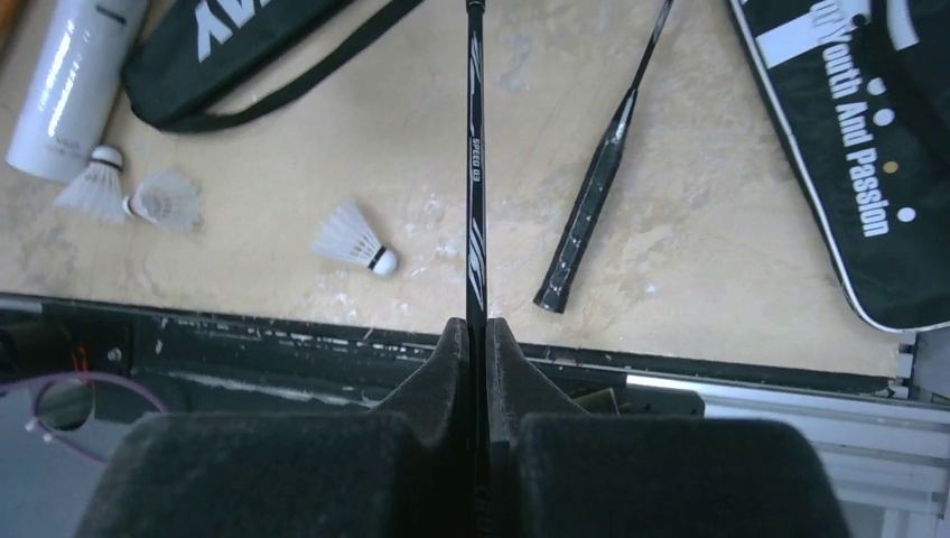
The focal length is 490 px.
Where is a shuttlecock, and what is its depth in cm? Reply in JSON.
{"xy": [347, 243], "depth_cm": 46.5}
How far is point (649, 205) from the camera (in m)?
0.441
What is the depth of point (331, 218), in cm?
47.3
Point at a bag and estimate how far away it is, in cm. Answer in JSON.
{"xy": [215, 39], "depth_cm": 49.1}
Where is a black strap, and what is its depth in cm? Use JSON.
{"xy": [206, 122], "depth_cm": 51.3}
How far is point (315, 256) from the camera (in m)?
0.506
